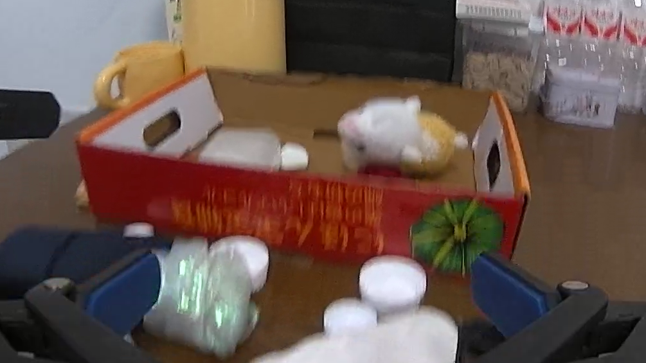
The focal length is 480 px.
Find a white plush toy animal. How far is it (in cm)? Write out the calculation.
Location: (389, 132)
Opposite edges: (403, 99), (403, 173)
Apparent span = 173 - 99 = 74 px
True span ≈ 5.6 cm
Depth = focal length * true span / apparent span = 480 * 5.6 / 74 = 36.3 cm
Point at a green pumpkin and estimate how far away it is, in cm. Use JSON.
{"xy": [453, 230], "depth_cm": 28.3}
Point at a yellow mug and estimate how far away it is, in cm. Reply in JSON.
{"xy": [143, 68], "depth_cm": 59.2}
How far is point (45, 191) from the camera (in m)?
0.41
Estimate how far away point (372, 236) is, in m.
0.30
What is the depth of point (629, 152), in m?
0.49
